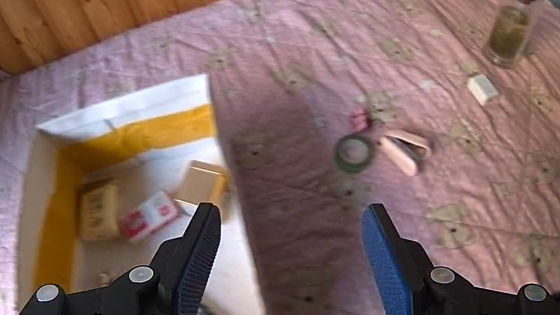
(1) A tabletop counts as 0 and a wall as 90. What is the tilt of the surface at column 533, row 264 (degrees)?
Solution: about 0°
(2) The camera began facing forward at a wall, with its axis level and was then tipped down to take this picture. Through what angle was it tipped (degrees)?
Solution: about 59°
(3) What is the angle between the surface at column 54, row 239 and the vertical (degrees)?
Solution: about 0°
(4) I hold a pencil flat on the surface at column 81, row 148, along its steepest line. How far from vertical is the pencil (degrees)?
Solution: about 1°
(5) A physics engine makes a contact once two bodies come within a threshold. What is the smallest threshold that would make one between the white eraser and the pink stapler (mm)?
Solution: about 124mm
